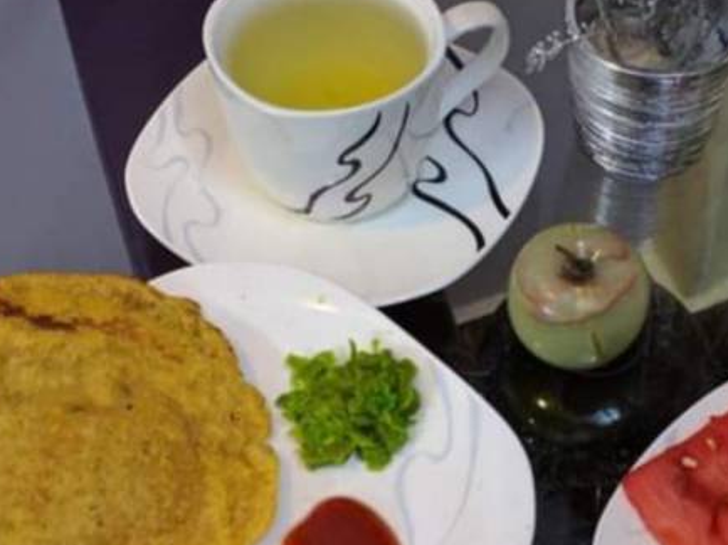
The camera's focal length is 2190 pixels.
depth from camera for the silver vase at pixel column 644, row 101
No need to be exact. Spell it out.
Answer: Eighty-six centimetres.
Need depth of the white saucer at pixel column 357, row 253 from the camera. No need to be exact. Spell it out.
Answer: Eighty-six centimetres.
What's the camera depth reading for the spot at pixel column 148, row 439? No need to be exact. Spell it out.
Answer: Seventy-nine centimetres.
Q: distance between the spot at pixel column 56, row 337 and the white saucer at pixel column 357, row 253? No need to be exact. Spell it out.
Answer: Twelve centimetres.
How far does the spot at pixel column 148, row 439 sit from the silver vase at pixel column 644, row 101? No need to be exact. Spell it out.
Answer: Twenty-three centimetres.
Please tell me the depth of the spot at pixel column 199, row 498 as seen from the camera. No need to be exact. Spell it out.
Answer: Seventy-eight centimetres.
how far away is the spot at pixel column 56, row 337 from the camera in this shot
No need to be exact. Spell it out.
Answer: Eighty centimetres.
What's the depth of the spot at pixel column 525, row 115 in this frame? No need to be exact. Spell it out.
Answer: Eighty-nine centimetres.
